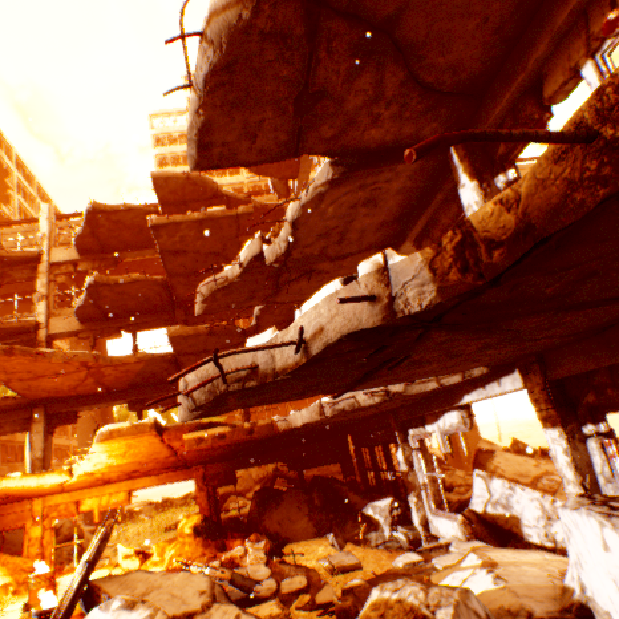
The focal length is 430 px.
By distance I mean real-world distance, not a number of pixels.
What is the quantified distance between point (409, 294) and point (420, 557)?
6483 mm

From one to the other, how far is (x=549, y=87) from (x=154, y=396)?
13.4 meters

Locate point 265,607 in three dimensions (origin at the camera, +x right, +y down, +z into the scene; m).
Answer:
(-0.68, 4.54, 5.98)

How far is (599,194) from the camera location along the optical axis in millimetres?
1409

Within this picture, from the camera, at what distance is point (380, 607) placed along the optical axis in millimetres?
4061

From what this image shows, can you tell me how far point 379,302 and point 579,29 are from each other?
3.75 m

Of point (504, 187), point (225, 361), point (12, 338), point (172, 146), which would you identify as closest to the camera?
point (225, 361)

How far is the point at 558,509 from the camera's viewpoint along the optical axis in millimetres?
3947

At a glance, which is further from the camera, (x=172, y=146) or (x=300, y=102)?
(x=172, y=146)

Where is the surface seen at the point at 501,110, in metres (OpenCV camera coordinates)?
(2.13, -2.19, 5.21)

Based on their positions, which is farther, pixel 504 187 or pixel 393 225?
pixel 393 225

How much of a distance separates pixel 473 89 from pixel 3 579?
1467cm

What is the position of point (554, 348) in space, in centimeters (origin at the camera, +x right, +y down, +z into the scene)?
(259, 45, 468)

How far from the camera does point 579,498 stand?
390 cm

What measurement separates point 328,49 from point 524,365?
399cm

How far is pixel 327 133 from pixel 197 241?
27.5ft

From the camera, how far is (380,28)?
166 inches

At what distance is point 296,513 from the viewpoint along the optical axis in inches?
437

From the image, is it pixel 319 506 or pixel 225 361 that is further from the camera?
pixel 319 506

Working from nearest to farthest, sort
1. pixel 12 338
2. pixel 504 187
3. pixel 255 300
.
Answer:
pixel 504 187, pixel 255 300, pixel 12 338

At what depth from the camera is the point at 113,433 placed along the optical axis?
349 inches

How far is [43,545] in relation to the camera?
11499mm

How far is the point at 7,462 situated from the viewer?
33850mm
